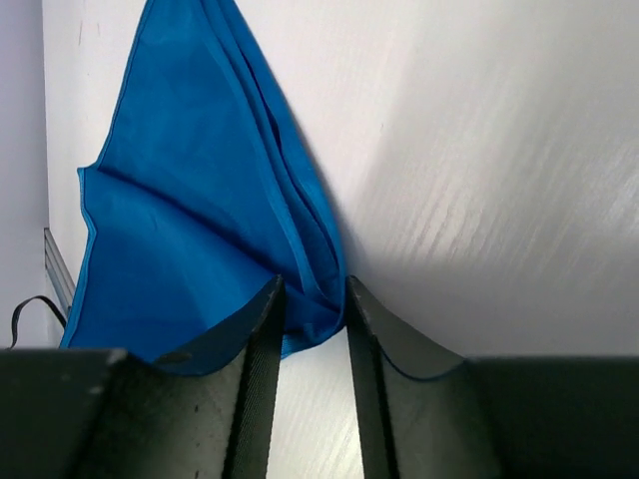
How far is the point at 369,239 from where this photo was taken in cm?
14.4

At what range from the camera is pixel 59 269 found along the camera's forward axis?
1.997ft

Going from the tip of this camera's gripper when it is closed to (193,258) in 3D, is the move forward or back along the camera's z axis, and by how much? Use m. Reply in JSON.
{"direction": "forward", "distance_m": 0.065}

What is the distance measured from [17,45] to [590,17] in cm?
69.4

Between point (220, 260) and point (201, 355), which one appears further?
point (220, 260)

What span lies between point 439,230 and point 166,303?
0.614ft

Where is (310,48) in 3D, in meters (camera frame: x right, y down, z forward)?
(-0.004, -0.077, 0.157)

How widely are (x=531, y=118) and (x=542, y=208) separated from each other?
0.024 m

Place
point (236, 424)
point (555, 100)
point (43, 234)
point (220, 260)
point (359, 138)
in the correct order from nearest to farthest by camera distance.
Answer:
point (236, 424)
point (555, 100)
point (359, 138)
point (220, 260)
point (43, 234)

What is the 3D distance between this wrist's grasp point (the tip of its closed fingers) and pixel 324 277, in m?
0.007

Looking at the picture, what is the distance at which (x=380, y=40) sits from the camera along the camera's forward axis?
13.2 centimetres

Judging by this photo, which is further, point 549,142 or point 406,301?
point 406,301

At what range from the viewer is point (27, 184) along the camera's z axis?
0.623 m

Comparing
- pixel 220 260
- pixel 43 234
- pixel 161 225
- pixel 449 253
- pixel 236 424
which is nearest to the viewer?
pixel 236 424

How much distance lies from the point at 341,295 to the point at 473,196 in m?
0.061

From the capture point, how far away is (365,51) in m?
0.138

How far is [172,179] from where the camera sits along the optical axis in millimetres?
237

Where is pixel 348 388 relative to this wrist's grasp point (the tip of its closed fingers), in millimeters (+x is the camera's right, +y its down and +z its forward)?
(14, 43, 10)

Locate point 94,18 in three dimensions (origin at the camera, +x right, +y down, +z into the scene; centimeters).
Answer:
(-21.3, -20.7, 36.3)

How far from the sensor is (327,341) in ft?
0.543

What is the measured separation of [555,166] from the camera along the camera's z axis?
9.8cm

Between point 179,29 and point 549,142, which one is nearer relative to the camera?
point 549,142

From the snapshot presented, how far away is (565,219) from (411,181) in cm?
4.7

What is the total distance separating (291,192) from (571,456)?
140 millimetres

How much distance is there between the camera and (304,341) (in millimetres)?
159

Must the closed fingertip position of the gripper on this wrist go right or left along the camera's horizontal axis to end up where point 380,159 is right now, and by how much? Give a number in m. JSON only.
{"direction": "right", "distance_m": 0.024}

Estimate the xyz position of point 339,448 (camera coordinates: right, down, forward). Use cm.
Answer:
(0.8, 9.0, 16.7)
